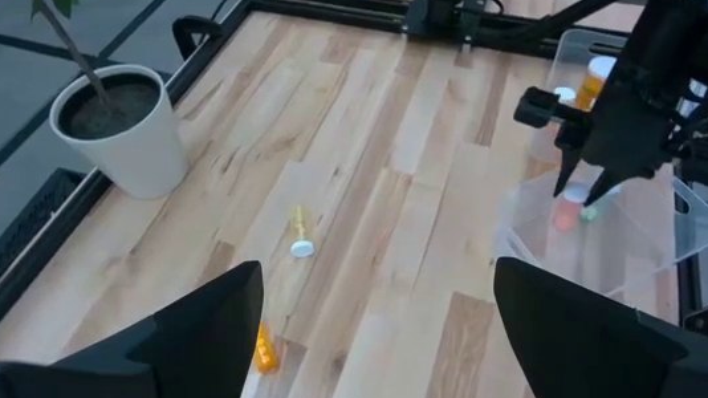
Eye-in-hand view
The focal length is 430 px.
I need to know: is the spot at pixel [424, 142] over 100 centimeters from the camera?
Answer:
no
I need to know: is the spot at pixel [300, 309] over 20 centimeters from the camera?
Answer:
yes
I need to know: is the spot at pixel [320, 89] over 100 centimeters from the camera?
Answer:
no
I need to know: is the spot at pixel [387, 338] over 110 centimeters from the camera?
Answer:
no
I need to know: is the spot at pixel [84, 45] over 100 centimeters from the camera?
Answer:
yes
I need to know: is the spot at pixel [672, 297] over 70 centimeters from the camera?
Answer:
no
